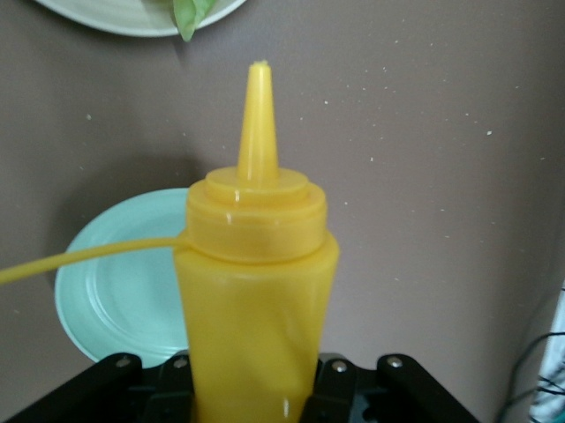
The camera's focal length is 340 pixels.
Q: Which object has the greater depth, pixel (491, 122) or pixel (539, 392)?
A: pixel (539, 392)
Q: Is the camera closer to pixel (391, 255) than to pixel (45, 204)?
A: No.
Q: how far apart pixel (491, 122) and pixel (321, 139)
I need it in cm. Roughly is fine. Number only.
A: 18
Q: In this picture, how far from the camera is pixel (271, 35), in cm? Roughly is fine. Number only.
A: 25
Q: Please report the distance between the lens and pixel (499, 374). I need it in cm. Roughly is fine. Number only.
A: 53
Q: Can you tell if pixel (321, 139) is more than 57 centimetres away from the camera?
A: No.
